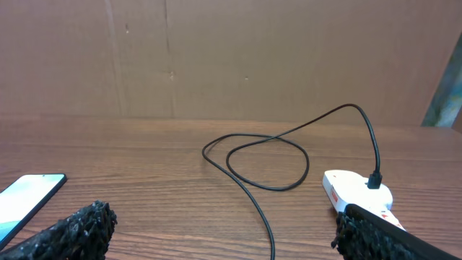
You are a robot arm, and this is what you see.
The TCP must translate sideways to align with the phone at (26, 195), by 309 millimeters to the left.
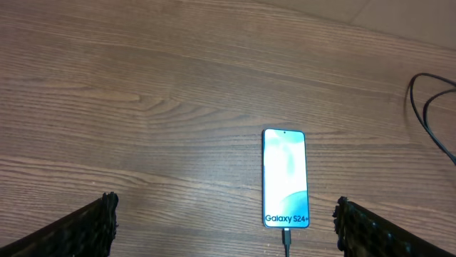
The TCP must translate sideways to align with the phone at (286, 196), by 92 millimeters to the right.
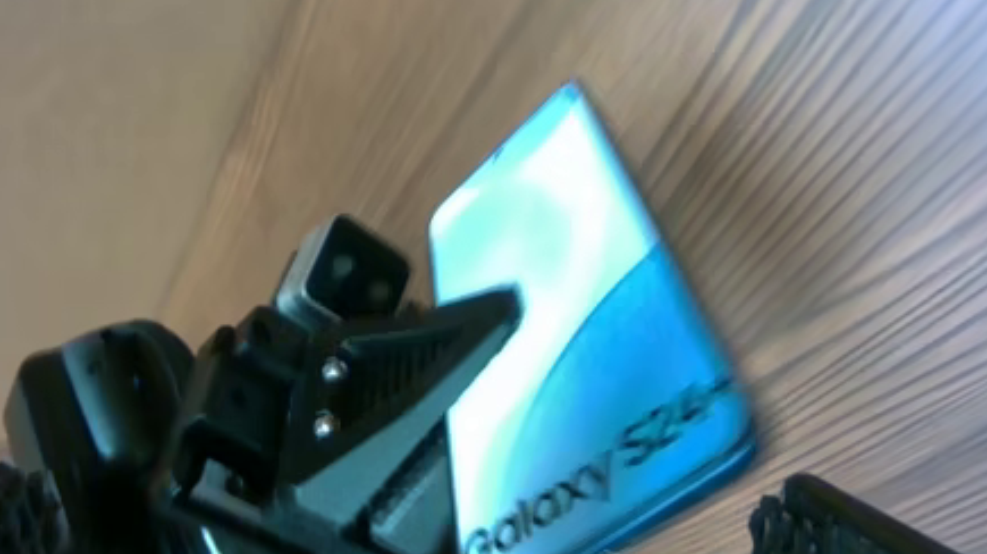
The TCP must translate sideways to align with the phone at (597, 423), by 39 millimeters to the right.
